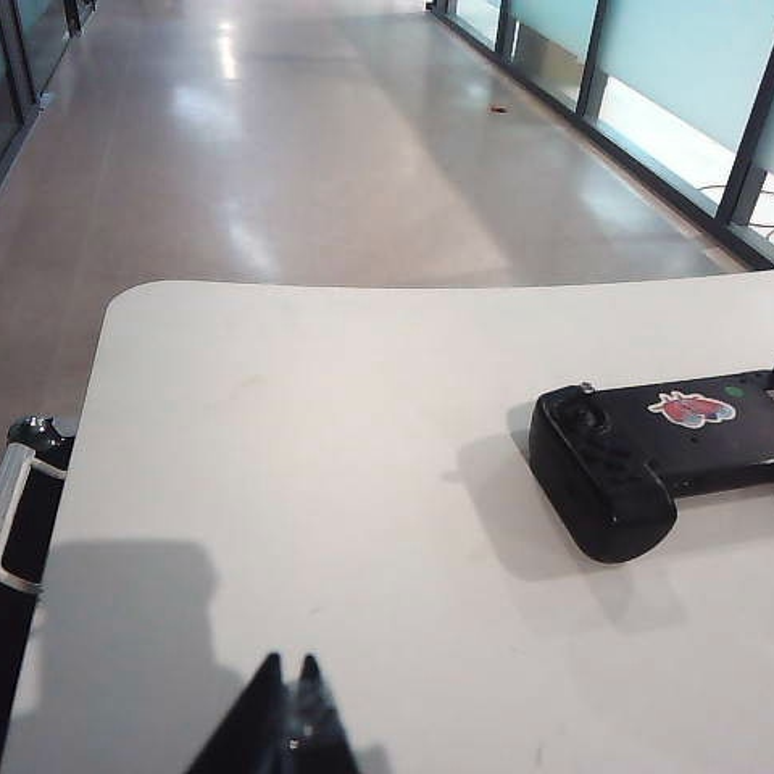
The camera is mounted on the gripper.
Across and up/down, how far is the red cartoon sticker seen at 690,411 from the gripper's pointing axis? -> Right: 0.205 meters and down: 0.146 meters.
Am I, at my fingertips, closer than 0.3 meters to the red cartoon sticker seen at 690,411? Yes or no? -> No.
